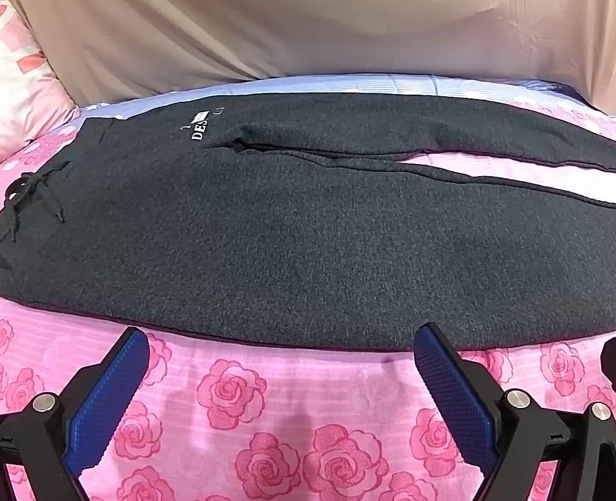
[request] depth of the spot at pixel (179,489)
[a] 3 in
[b] 2 in
[c] 5 in
[reply] c
[request] is the pink rose bedspread near (227,443) further away than 8 in from cam
[a] Yes
[b] No
[reply] b
[request] What is the distance between the camera and the spot at pixel (166,431)?
[a] 6 in
[b] 3 in
[c] 4 in
[d] 2 in
[reply] a
[request] Am I right that the spot at pixel (315,349) is closer to the camera than the spot at pixel (330,444), or not?
[a] Yes
[b] No
[reply] b
[request] Can you tell me whether the spot at pixel (532,20) or the spot at pixel (181,250) is closer to the camera?
[a] the spot at pixel (532,20)
[b] the spot at pixel (181,250)
[reply] b
